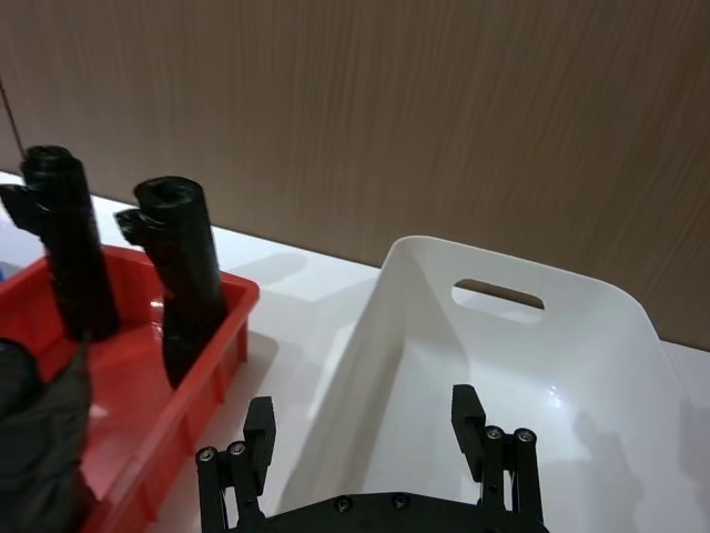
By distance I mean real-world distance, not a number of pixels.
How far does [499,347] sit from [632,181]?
0.20 m

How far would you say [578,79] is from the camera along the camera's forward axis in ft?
1.24

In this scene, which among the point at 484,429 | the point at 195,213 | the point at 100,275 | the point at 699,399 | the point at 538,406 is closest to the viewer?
the point at 484,429

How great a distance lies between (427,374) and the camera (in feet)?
1.30

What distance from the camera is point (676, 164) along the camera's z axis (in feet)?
1.29

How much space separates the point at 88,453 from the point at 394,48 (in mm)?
412

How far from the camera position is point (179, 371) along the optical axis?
326 millimetres

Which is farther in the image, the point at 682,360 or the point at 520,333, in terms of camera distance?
the point at 682,360

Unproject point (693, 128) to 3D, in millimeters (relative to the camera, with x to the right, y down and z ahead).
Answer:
(296, -120, 376)

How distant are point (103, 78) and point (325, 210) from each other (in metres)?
0.29

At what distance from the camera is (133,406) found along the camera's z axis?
32.8 cm

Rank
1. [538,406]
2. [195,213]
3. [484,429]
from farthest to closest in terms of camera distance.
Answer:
[538,406]
[195,213]
[484,429]

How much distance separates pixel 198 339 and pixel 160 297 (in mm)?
82

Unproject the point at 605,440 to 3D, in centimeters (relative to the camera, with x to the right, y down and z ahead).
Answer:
(18.9, 13.0, 32.4)

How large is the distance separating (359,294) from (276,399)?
0.545 ft

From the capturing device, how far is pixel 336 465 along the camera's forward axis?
1.013 feet

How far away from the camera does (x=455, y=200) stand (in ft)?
1.53

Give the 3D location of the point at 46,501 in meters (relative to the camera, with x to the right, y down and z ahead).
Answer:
(-0.118, 0.090, 0.167)

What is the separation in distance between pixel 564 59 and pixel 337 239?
0.29 metres

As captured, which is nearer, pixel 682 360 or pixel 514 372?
pixel 514 372

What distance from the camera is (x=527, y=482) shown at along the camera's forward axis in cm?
12.7

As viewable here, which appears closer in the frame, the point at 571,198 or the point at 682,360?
the point at 571,198

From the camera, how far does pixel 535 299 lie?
1.626 feet
